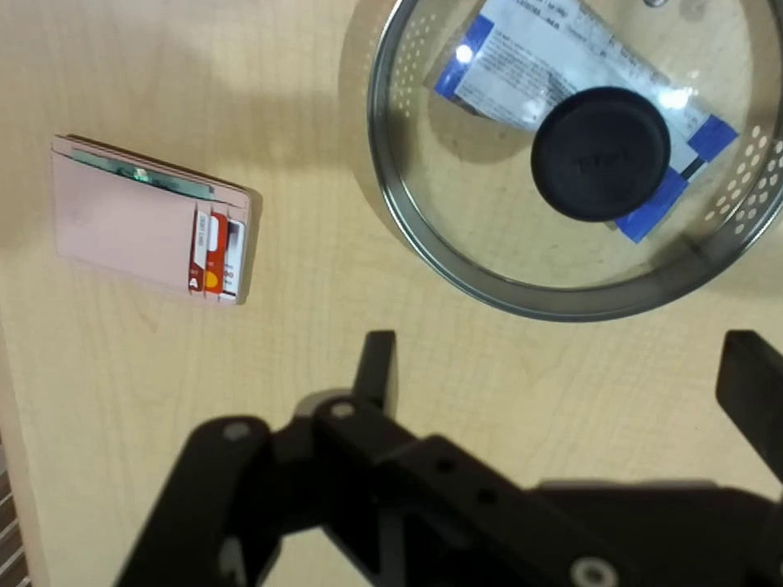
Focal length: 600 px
Flicking between left and right images of a stereo camera here, which would appear to jump less: the round black knob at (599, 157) or the pink wallet?
The pink wallet.
Suppose a depth sensor read the pink wallet as exactly as far away as the round black knob, and the reading for the round black knob was accurate. Was the reading for the pink wallet too high or too low?
Too low.
Which way should the pink wallet slide to reach the farther side edge of the photo, right or left?
Right.
To drag the pink wallet away from the round black knob, should I pull it rightward in the picture?
No.
